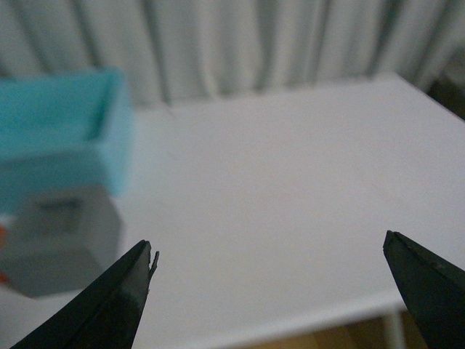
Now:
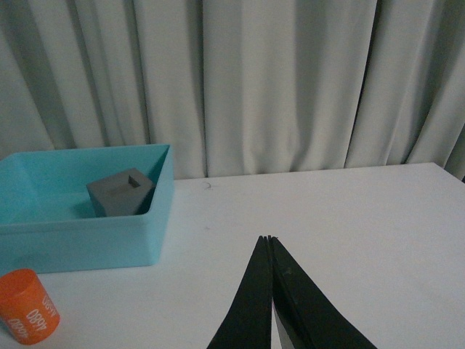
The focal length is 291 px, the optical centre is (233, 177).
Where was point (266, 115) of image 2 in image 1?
[224, 28]
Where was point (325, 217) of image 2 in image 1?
[290, 134]
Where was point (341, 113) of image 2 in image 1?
[305, 21]
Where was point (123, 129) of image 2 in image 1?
[63, 53]
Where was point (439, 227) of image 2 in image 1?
[398, 136]
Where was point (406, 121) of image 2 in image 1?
[371, 29]
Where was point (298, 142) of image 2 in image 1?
[261, 59]
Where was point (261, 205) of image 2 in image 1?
[226, 127]
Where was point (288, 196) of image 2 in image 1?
[253, 117]
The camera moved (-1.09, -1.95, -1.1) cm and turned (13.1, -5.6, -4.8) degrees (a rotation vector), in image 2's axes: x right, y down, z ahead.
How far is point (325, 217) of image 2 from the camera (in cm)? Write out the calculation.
Same point in image 1: (290, 134)
Lens distortion: small
Corrected for the turn = (290, 134) rotated by (-13.1, 5.6, 4.8) degrees = (321, 207)
Shift in y = 207 - 217 = -10 px
Pixels from centre = 207 - 177 = 30 px
Depth = (focal length * move down - pixels from centre * move ahead) / shift = (291 * (-1.95) - 30 * (-1.1)) / (-10) = (-567.45 - (-33)) / (-10) = -534.45 / (-10) = 53.4 cm
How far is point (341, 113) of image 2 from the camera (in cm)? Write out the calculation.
Same point in image 1: (305, 21)
Lens distortion: small
Corrected for the turn = (305, 21) rotated by (-13.1, 5.6, 4.8) degrees = (338, 102)
Shift in y = 102 - 113 = -11 px
Pixels from centre = 102 - 177 = -75 px
Depth = (focal length * move down - pixels from centre * move ahead) / shift = (291 * (-1.95) - (-75) * (-1.1)) / (-11) = (-567.45 - 82.5) / (-11) = -649.95 / (-11) = 59.1 cm
